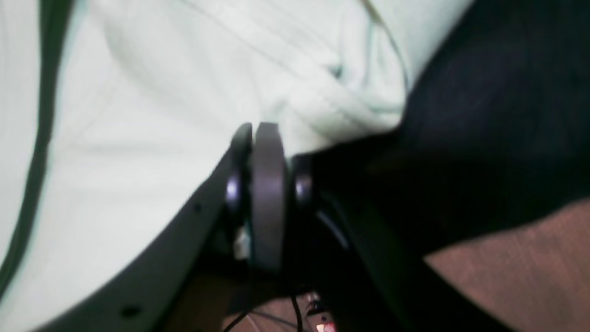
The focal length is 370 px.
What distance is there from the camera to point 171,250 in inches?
2.73

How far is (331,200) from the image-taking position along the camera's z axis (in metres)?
0.085

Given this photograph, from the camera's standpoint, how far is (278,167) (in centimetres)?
9.1

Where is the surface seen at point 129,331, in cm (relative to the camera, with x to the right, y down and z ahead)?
(-2.4, 2.4, 5.1)

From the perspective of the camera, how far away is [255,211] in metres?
0.089

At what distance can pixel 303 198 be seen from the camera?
3.55 inches

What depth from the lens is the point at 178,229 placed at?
7.6 cm

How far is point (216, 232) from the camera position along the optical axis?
0.077 meters

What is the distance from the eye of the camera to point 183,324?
62 millimetres

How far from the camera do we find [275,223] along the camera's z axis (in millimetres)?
90
